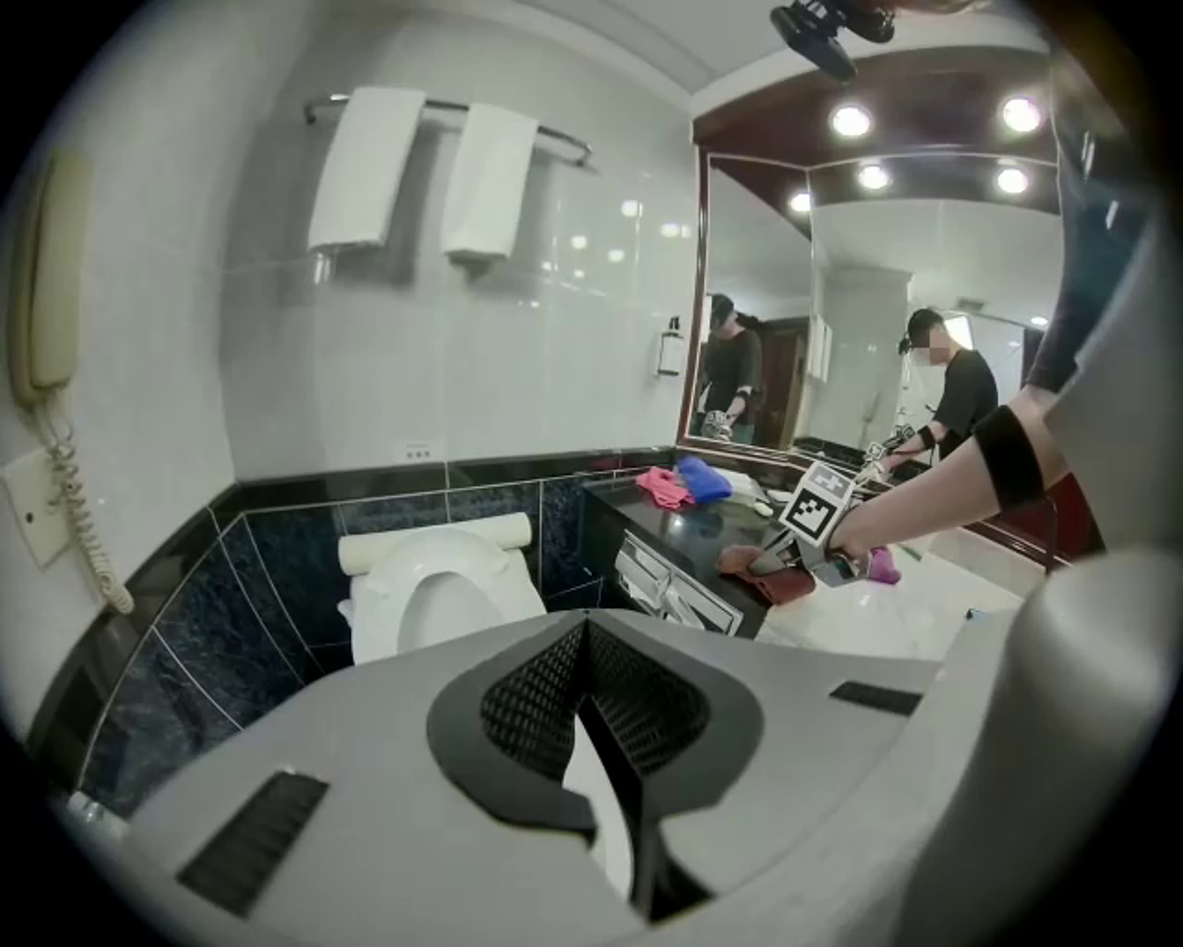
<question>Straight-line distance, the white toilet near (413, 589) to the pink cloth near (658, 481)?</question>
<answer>about 24.4 in</answer>
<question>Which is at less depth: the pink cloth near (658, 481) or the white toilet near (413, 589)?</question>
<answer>the white toilet</answer>
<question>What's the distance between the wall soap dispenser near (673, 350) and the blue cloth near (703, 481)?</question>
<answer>about 14.2 in</answer>
